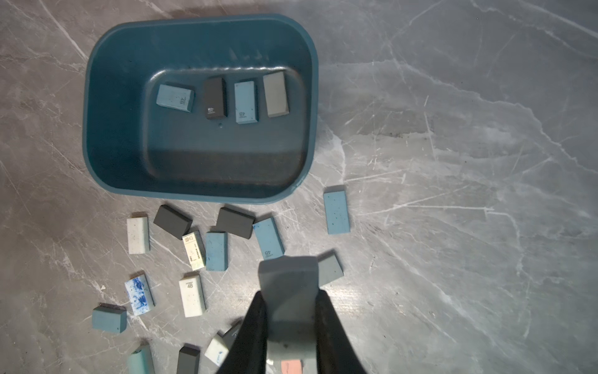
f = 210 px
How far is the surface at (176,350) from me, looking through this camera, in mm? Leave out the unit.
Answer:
277
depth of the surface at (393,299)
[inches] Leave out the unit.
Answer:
9.3
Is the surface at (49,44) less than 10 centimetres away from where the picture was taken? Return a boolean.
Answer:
false
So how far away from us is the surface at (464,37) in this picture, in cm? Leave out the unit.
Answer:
22.8
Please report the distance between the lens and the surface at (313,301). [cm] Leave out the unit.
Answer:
8.6
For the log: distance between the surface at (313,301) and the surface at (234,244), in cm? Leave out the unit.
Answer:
19.8
